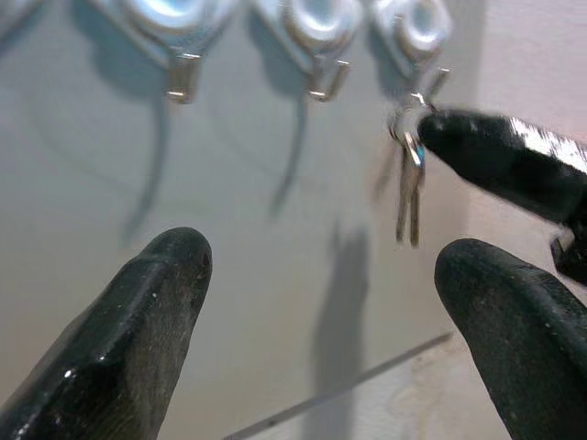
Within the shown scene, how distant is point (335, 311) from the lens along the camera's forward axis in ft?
0.652

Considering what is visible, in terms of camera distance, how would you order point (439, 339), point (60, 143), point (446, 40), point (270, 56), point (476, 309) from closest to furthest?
point (476, 309)
point (60, 143)
point (270, 56)
point (446, 40)
point (439, 339)

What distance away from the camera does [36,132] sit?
0.121 metres

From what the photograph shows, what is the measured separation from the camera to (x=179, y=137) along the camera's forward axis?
14.5cm

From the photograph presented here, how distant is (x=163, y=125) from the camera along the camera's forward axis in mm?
140

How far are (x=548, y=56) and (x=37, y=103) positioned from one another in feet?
1.034

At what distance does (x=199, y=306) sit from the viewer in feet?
0.307

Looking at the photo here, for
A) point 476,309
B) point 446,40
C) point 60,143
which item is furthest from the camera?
point 446,40

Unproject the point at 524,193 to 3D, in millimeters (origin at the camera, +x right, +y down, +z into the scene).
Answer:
(88, -10, 143)

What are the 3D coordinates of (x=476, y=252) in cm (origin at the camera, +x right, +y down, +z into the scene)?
(4.2, 0.8, 8.7)

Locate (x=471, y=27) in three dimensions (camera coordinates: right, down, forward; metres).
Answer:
(0.101, -0.111, 0.212)

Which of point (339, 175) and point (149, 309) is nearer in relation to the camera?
point (149, 309)

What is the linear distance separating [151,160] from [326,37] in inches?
3.54

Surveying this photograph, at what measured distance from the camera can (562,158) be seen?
0.132 metres

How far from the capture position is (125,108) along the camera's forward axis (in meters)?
0.131

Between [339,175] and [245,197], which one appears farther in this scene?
[339,175]

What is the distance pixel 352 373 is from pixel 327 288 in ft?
0.207

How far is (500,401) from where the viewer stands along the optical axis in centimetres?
7.5

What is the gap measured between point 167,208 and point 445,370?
0.238m

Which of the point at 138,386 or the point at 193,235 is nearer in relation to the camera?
the point at 138,386

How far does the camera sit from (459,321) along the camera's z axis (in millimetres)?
91

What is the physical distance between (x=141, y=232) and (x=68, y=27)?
0.073 m

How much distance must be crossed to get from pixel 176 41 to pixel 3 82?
55 mm
